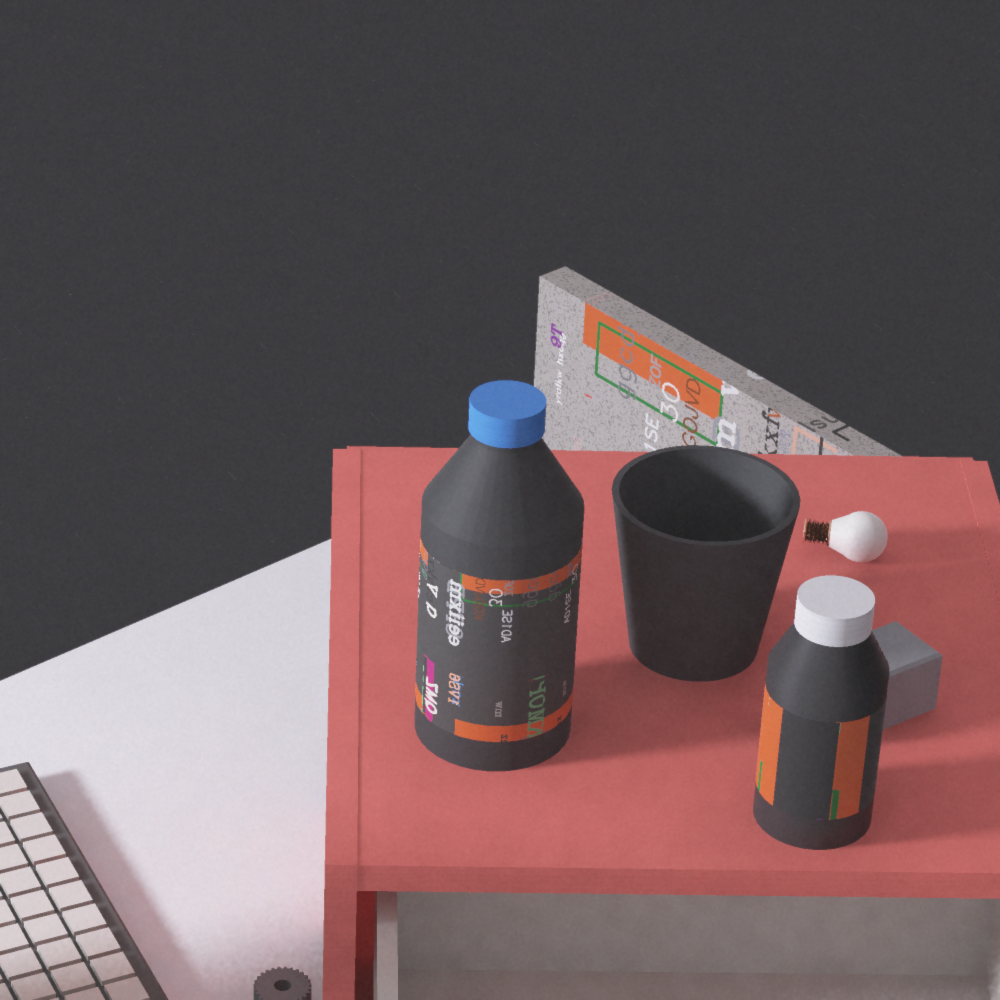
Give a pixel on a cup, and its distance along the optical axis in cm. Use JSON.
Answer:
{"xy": [694, 583], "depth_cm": 140.5}

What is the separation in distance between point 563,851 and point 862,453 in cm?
51.5

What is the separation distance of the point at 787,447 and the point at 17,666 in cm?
133.6

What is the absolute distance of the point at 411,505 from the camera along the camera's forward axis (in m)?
1.550

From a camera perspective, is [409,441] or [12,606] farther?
[409,441]

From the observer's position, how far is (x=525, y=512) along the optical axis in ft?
4.348

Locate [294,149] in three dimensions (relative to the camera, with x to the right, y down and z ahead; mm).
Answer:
(-236, -403, 3913)

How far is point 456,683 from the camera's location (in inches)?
53.69

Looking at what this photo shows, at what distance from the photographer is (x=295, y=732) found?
1752 mm

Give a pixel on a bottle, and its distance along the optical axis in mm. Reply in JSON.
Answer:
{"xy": [498, 591], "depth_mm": 1335}

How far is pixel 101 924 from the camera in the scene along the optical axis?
5.215 feet

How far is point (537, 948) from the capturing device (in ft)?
4.653

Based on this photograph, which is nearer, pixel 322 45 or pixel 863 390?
pixel 863 390

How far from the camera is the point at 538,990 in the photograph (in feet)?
4.639

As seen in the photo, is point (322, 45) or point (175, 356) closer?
point (175, 356)

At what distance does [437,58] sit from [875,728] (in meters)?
2.888

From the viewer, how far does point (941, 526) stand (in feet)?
5.096

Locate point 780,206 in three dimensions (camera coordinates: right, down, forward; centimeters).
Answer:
(31.6, -33.1, 384.1)

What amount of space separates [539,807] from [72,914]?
12.78 inches
